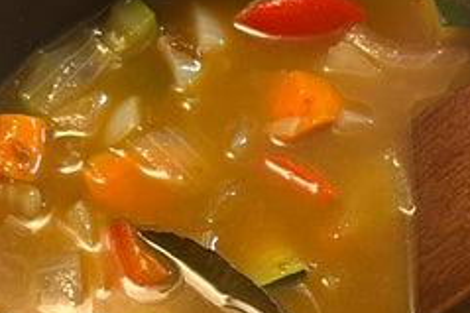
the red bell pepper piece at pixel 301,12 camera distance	55.0 centimeters
